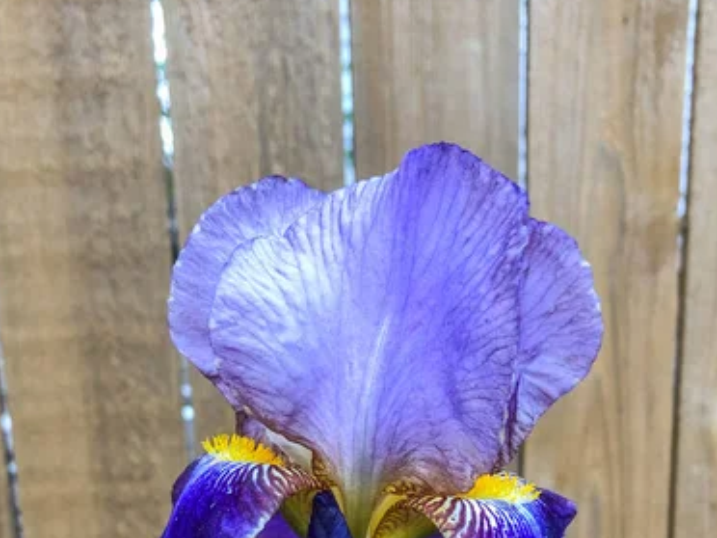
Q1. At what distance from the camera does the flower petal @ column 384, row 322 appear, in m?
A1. 0.362 m.

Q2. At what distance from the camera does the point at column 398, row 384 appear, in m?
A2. 0.367 m.

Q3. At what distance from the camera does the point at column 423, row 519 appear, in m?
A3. 0.387 m.

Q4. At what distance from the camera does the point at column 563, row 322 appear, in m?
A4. 0.391 m.

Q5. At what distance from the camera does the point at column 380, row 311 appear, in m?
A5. 0.361 m.

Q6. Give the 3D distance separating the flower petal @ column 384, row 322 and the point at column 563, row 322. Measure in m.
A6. Straight line: 0.053 m.

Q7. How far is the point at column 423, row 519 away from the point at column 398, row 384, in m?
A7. Around 0.038 m, point to point.

